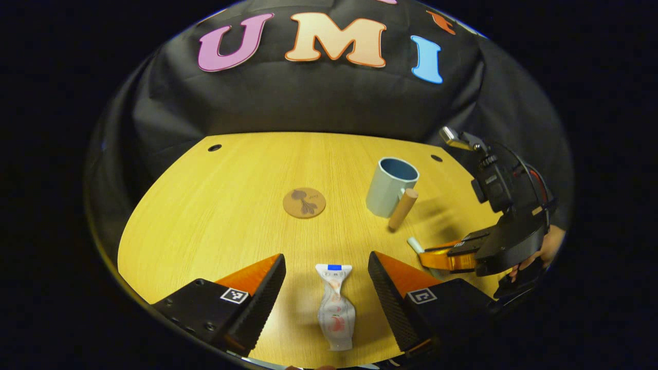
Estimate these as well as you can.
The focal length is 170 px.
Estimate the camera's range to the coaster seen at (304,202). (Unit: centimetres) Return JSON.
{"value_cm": 29.3}

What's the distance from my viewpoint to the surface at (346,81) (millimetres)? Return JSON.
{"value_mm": 455}

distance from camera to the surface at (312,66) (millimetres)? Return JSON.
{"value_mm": 397}

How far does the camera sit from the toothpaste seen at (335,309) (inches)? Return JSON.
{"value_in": 5.2}

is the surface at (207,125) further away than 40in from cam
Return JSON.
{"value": false}

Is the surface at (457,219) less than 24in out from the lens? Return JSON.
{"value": true}

